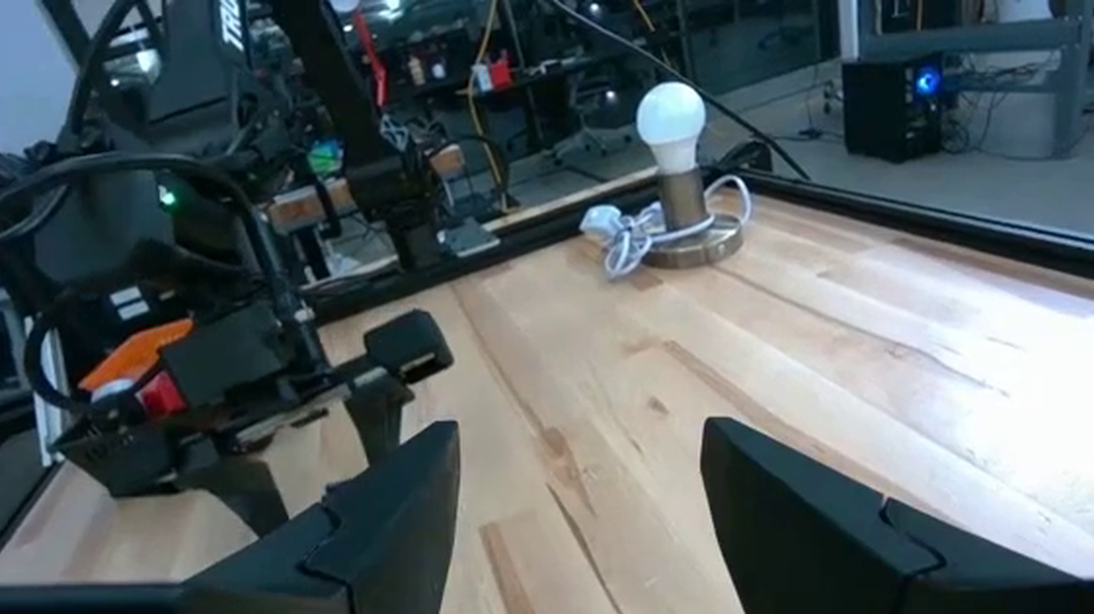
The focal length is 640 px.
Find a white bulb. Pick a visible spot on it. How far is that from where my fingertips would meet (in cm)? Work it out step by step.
Where the fingertips would meet: at (596, 454), depth ≈ 10.9 cm
White bulb: at (669, 108), depth ≈ 57.4 cm
Forward = object depth − fingertip depth = 57.4 − 10.9 = 46.5 cm
Right of the fingertips ≈ 11.1 cm
Down from the fingertips ≈ -23.3 cm
Distance = √(forward² + right² + down²) = √(46.5² + 11.1² + (-23.3)²) = 53.2 cm
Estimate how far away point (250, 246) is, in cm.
34.8
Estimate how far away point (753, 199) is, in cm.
69.5
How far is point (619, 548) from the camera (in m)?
0.299
